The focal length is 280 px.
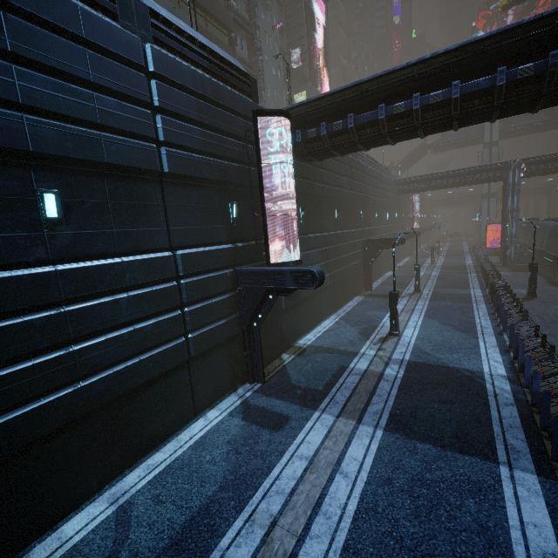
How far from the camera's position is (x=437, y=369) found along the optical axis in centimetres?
1177

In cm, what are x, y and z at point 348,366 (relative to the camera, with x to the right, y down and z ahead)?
(314, 397, 1264)

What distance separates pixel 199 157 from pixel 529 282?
78.7 feet

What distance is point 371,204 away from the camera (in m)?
29.0

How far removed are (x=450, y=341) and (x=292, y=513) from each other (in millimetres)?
11876

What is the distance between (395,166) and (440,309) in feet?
168

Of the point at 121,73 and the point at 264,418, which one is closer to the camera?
the point at 121,73

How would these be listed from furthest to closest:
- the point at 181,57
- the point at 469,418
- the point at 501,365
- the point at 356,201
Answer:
the point at 356,201
the point at 501,365
the point at 181,57
the point at 469,418

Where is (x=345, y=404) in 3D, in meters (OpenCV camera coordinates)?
(2.39, 4.51, 9.98)

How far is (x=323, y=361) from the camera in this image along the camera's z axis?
525 inches

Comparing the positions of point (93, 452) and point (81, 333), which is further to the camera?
point (93, 452)

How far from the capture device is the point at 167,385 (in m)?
8.92

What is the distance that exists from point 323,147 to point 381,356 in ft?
35.2

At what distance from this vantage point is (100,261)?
7.05 m

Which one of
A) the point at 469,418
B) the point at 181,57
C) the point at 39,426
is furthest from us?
the point at 181,57

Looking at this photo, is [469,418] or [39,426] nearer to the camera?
[39,426]

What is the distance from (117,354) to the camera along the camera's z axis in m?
7.37

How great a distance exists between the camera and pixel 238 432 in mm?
9000

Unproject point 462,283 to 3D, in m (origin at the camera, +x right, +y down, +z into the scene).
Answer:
(17.33, 0.45, 26.34)

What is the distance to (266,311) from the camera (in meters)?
11.0

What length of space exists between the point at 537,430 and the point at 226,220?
39.5ft

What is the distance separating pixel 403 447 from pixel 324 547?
11.5ft

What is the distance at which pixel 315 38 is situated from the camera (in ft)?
160
